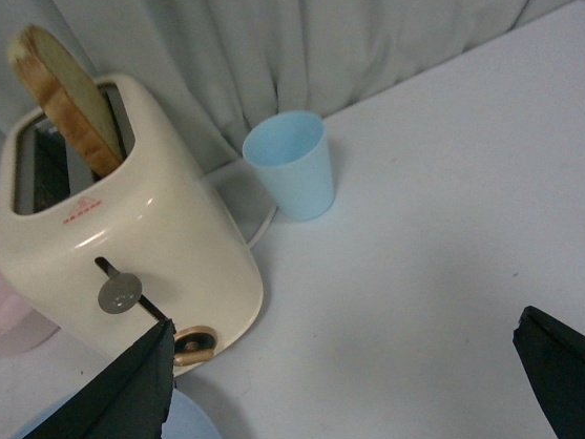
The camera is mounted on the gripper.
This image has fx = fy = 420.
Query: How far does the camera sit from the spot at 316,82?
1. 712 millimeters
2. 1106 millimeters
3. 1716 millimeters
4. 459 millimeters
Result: 4. 459 millimeters
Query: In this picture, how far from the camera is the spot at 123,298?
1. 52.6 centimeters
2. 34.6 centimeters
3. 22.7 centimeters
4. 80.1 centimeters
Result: 3. 22.7 centimeters
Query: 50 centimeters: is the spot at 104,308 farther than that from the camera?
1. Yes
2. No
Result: 2. No
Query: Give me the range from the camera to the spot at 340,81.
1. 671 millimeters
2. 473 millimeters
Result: 2. 473 millimeters
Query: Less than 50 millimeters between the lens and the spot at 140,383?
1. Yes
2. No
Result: 2. No
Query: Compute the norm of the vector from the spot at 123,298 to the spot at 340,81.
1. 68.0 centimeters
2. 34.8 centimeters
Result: 2. 34.8 centimeters
